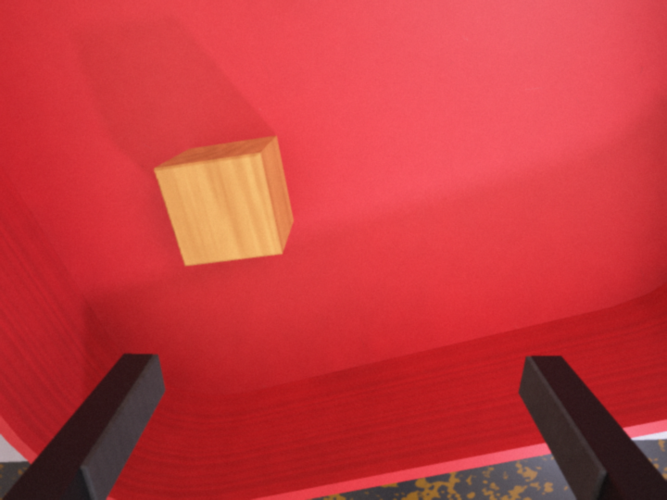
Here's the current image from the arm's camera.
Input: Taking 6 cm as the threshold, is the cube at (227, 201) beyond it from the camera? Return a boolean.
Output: true
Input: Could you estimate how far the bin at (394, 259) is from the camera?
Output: 18.3 cm
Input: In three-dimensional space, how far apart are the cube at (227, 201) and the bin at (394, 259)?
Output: 7.8 cm
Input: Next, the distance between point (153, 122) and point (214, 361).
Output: 11.3 cm
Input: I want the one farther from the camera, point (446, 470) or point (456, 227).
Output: point (456, 227)
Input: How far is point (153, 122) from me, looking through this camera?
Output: 16.2 cm
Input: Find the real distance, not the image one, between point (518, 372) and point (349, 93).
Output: 12.8 cm
